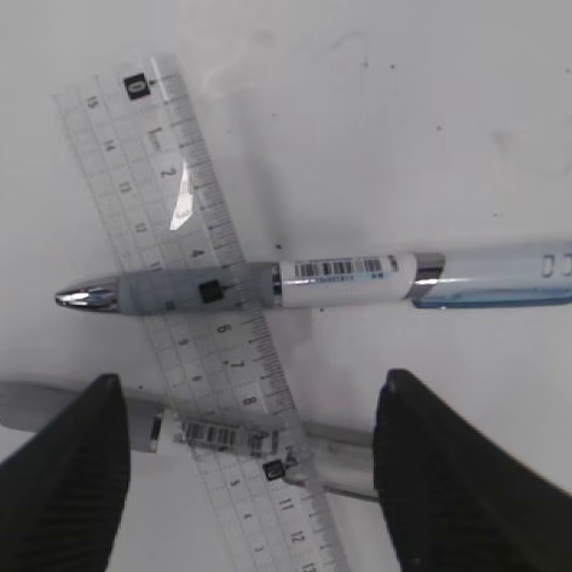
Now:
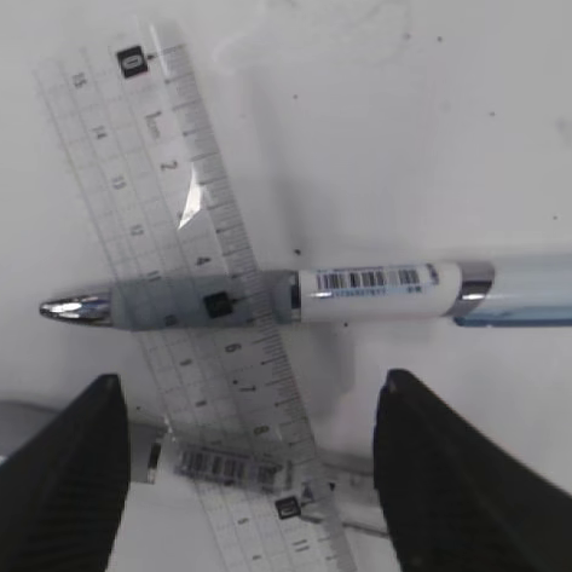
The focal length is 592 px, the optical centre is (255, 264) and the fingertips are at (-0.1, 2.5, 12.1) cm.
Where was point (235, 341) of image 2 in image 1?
[226, 322]
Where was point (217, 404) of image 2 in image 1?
[210, 379]
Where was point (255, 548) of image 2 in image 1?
[246, 507]
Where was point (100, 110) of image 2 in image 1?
[110, 127]
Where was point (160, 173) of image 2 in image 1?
[160, 179]
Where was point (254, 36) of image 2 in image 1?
[239, 65]
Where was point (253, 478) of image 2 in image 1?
[243, 444]
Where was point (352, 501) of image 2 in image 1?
[330, 464]
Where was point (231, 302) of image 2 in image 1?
[222, 289]
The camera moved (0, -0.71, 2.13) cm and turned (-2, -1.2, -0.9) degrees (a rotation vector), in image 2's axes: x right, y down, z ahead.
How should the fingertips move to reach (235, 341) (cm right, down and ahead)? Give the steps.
Match in image 1: (226, 322)
Lens distortion: small
With the camera's turn undone = (226, 322) rotated by (2, 1.2, 0.9) degrees = (238, 301)
Disparity in y = 301 - 341 = -40 px
Pixels from centre = 301 - 264 = 37 px
Depth = (focal length × move down - pixels from centre × move ahead) / disparity = (592 × (-0.71) - 37 × 2.13) / (-40) = (-420.32 - 78.81) / (-40) = -499.13 / (-40) = 12.5 cm
Right of the camera = (x - centre x) × depth / focal length = (235 - 255) × 12.5 / 592 = -0.4 cm
Down from the camera = (y - centre y) × depth / focal length = (341 - 264) × 12.5 / 592 = 1.6 cm
From the fingertips = (right, down, depth) - fingertips = (-0.4, 1.6, 12.5) - (-0.1, 2.5, 12.1) = (-0.3, -0.9, 0.4) cm
Would the fingertips close on that exact spot? maybe
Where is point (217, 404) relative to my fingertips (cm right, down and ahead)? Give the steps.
Match in image 1: (210, 379)
Lens distortion: small
With the camera's turn undone = (210, 379) rotated by (2, 1.2, 0.9) degrees = (221, 357)
Disparity in y = 357 - 404 = -47 px
Pixels from centre = 357 - 264 = 93 px
Depth = (focal length × move down - pixels from centre × move ahead) / disparity = (592 × (-0.71) - 93 × 2.13) / (-47) = (-420.32 - 198.09) / (-47) = -618.41 / (-47) = 13.2 cm
Right of the camera = (x - centre x) × depth / focal length = (217 - 255) × 13.2 / 592 = -0.8 cm
Down from the camera = (y - centre y) × depth / focal length = (404 - 264) × 13.2 / 592 = 3.1 cm
From the fingertips = (right, down, depth) - fingertips = (-0.8, 3.1, 13.2) - (-0.1, 2.5, 12.1) = (-0.7, 0.6, 1.1) cm
Would the fingertips close on that exact spot? maybe
